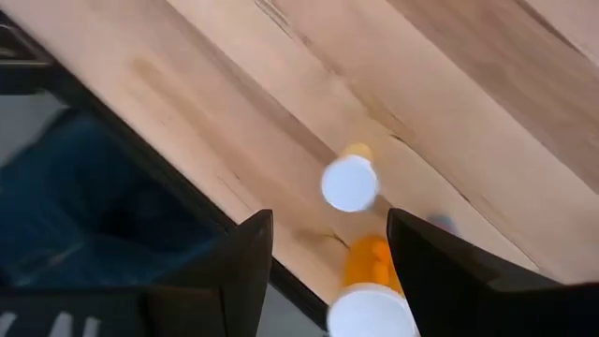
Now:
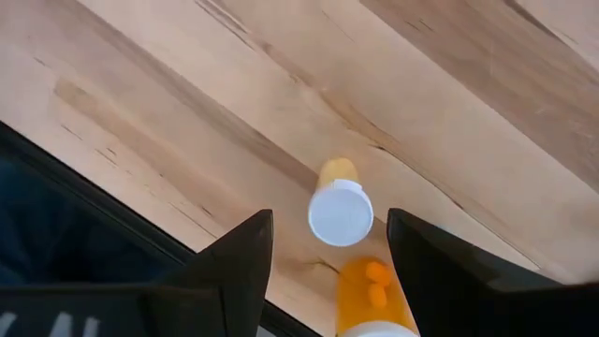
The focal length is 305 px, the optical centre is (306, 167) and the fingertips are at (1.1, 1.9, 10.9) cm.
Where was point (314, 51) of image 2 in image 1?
[347, 47]
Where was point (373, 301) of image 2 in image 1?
[377, 278]
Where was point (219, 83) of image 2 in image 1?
[263, 69]
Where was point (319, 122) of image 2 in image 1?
[346, 109]
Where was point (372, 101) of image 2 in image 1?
[395, 95]
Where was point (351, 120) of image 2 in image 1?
[374, 110]
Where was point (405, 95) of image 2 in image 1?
[426, 93]
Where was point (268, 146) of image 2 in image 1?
[298, 127]
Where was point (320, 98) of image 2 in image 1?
[349, 89]
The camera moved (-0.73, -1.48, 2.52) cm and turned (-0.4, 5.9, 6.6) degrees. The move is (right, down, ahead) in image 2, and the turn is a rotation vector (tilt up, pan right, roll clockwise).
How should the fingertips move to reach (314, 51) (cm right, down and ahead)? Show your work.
In image 1: (347, 47)
Lens distortion: small
With the camera's turn undone = (347, 47) rotated by (0.4, -5.9, -6.6) degrees = (301, 43)
Parallax in x = 301 - 314 = -13 px
Pixels from centre = 301 - 306 = -5 px
Depth = (focal length × move right - pixels from centre × move ahead) / parallax = (305 × (-0.73) - (-5) × 2.52) / (-13) = (-222.65 - (-12.6)) / (-13) = -210.05 / (-13) = 16.2 cm
Right of the camera = (x - centre x) × depth / focal length = (314 - 306) × 16.2 / 305 = 0.4 cm
Down from the camera = (y - centre y) × depth / focal length = (51 - 167) × 16.2 / 305 = -6.2 cm
Offset = (right, down, depth) - fingertips = (0.4, -6.2, 16.2) - (1.1, 1.9, 10.9) = (-0.7, -8.1, 5.3) cm
Would the fingertips close on that exact spot? no
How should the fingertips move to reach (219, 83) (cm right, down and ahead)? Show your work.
In image 1: (263, 69)
Lens distortion: small, but the shift is too small to rely on once the turn is undone
Depth ≈ 17.8 cm
Right of the camera = (x - centre x) × depth / focal length = (219 - 306) × 17.8 / 305 = -5.1 cm
Down from the camera = (y - centre y) × depth / focal length = (83 - 167) × 17.8 / 305 = -4.9 cm
Offset = (right, down, depth) - fingertips = (-5.1, -4.9, 17.8) - (1.1, 1.9, 10.9) = (-6.2, -6.8, 6.9) cm
Would the fingertips close on that exact spot? no
